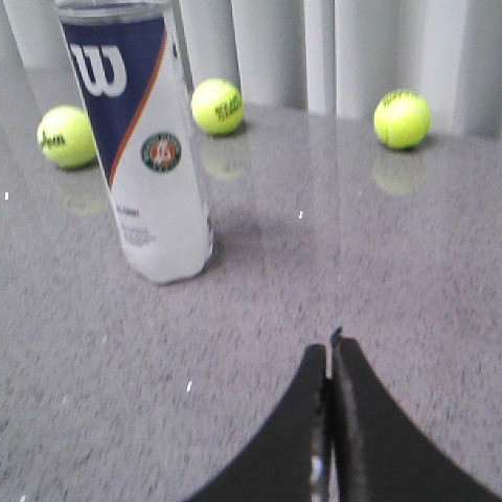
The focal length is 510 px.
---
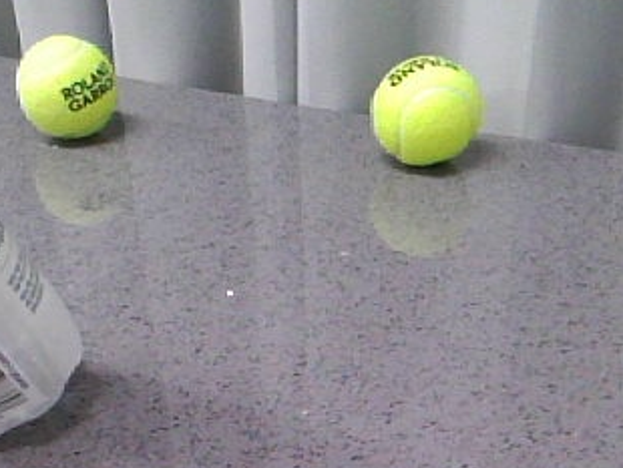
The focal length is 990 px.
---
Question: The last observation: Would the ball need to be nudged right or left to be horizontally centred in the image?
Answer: Left

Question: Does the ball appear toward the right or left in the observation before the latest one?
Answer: Right

